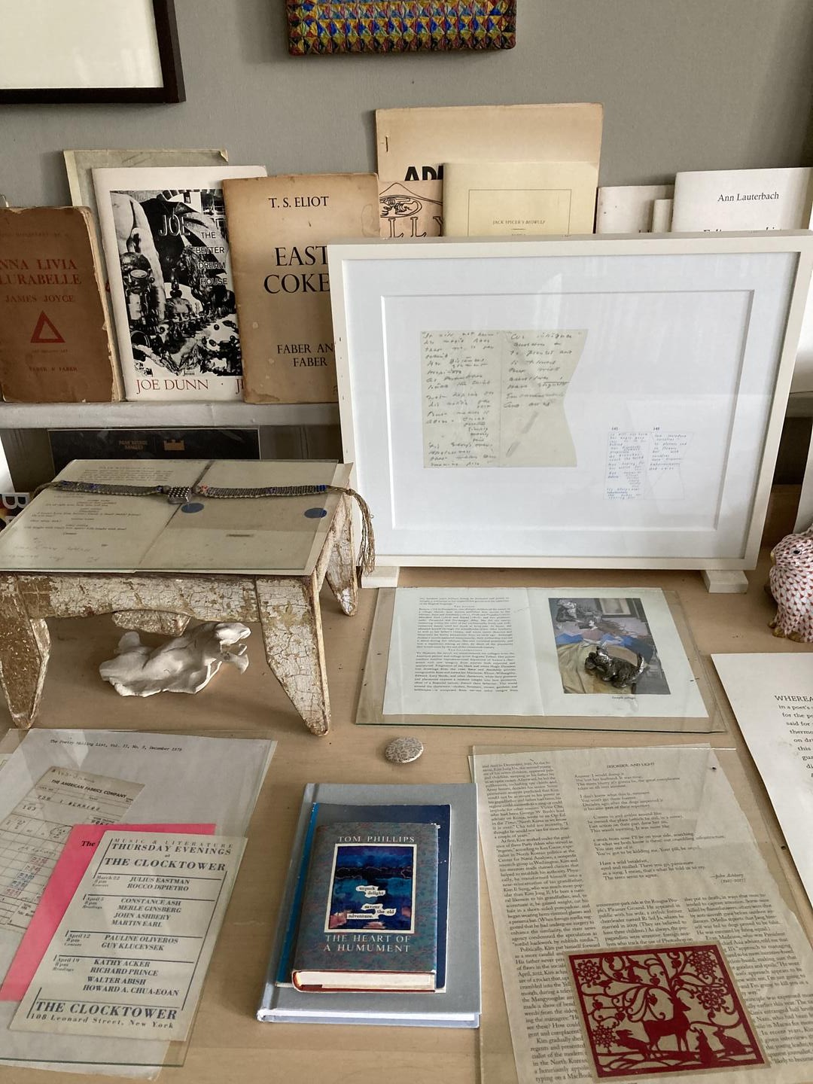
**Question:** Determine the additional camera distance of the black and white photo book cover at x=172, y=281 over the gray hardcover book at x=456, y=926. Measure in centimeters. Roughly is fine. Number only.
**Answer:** 31

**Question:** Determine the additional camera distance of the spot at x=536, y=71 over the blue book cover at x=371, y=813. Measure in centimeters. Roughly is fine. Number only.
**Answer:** 15

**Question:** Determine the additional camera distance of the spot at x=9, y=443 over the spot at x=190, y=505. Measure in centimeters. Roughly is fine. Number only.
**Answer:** 23

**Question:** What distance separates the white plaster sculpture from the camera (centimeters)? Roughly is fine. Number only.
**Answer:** 97

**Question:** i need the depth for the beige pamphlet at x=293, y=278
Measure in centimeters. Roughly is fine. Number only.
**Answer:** 105

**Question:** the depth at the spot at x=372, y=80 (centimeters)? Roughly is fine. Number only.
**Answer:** 98

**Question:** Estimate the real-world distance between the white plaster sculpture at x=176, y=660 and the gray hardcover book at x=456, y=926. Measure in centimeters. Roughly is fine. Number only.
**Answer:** 35

